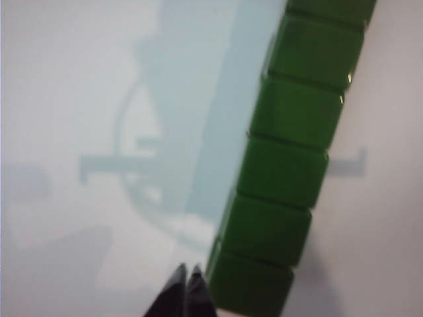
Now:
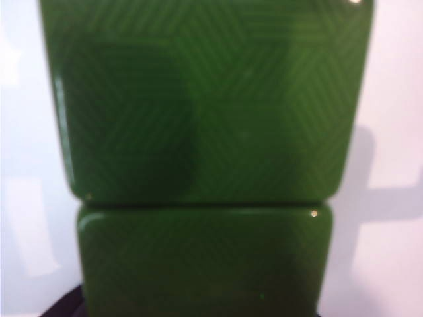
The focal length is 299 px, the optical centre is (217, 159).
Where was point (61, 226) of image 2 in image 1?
[187, 220]
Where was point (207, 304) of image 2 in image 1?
[262, 246]
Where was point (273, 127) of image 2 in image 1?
[296, 185]
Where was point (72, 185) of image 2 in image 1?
[234, 189]
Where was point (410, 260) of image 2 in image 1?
[359, 287]
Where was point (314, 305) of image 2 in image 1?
on the gripper
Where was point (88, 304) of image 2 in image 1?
on the gripper
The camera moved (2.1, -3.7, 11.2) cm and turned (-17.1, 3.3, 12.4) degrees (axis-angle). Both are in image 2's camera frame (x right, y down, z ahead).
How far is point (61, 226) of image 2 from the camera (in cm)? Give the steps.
In image 1: (187, 220)
Lens distortion: small
Without the rotation = (187, 220) rotated by (17.1, -3.3, -12.4) degrees = (174, 137)
Disparity in x = 174 − 61 = 113 px
Pixels from centre = 174 − 217 = -43 px
Depth = (focal length × move right − pixels from centre × move ahead) / disparity = (299 × 2.1 − (-43) × 11.2) / 113 = (627.9 − (-481.6)) / 113 = 1109.5 / 113 = 9.8 cm
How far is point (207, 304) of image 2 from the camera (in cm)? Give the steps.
In image 1: (262, 246)
Lens distortion: small
Without the rotation = (262, 246) rotated by (17.1, -3.3, -12.4) degrees = (251, 146)
Disparity in y = 146 − 304 = -158 px
Pixels from centre = 146 − 159 = -13 px
Depth = (focal length × move down − pixels from centre × move ahead) / disparity = (299 × (-3.7) − (-13) × 11.2) / (-158) = (-1106.3 − (-145.6)) / (-158) = -960.7 / (-158) = 6.1 cm
